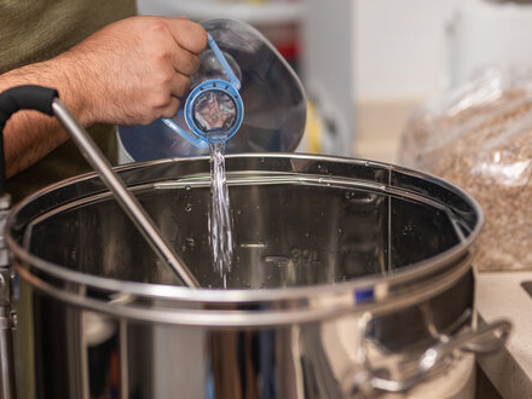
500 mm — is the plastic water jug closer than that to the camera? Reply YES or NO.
NO
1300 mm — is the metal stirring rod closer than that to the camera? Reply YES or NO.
YES
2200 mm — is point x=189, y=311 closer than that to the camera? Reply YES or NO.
YES
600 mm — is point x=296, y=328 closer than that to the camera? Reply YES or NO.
NO
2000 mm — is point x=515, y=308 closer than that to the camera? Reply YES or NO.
YES
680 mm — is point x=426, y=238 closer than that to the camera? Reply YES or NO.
NO
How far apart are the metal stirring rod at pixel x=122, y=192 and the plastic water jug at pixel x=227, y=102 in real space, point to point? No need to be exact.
around 213 mm
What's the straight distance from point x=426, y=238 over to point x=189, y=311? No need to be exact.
around 299 mm
